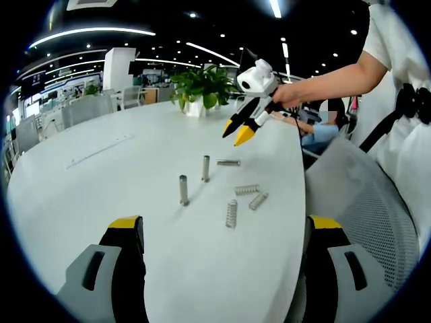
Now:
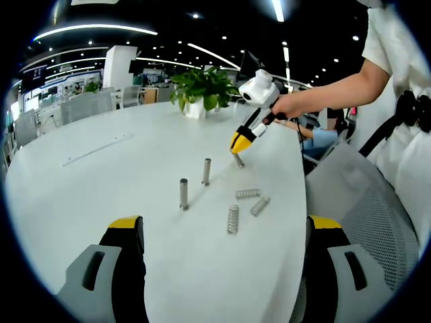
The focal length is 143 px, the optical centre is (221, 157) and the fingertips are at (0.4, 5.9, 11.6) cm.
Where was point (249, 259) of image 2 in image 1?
[247, 253]
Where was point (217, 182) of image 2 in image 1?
[216, 178]
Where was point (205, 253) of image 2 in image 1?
[204, 247]
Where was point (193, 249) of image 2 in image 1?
[193, 244]
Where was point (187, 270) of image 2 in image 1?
[187, 264]
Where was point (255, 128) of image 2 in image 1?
[258, 117]
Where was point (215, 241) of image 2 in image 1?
[214, 238]
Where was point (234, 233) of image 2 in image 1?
[232, 226]
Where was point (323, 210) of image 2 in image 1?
[322, 206]
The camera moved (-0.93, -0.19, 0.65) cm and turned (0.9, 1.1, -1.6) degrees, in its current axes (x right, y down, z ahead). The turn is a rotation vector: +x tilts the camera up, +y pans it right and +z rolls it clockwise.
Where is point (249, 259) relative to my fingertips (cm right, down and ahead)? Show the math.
In image 1: (247, 253)
Lens distortion: too large to triangulate
Depth by eye ≈ 15.8 cm
Right of the camera ≈ 3.8 cm
Down from the camera ≈ 14.0 cm
From the fingertips = (right, down, depth) - fingertips = (3.8, 14.0, 15.8) - (0.4, 5.9, 11.6) = (3.4, 8.1, 4.2) cm
Between the fingers? no
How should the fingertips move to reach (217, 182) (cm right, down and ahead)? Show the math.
In image 1: (216, 178)
Lens distortion: small
Without the rotation = (216, 178) rotated by (-0.9, -1.1, 1.6) degrees = (213, 180)
Shift in x = 213 - 217 = -4 px, too small to triangulate
Depth by eye ≈ 30.3 cm
Right of the camera ≈ -1.0 cm
Down from the camera ≈ 5.3 cm
From the fingertips = (right, down, depth) - fingertips = (-1.0, 5.3, 30.3) - (0.4, 5.9, 11.6) = (-1.4, -0.6, 18.7) cm
Between the fingers? no
